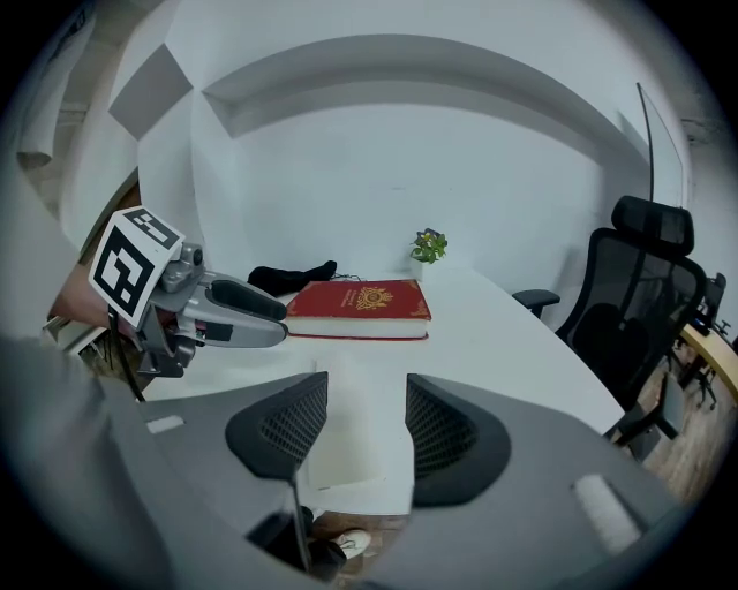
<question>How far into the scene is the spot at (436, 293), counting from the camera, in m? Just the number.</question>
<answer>0.439</answer>
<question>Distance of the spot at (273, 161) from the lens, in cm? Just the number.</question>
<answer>45.5</answer>
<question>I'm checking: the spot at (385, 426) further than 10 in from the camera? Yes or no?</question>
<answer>no</answer>
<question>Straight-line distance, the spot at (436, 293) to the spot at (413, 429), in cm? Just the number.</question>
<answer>38.5</answer>
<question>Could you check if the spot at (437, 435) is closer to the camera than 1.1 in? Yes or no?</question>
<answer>no</answer>
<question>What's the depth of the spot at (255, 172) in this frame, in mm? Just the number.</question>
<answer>468</answer>
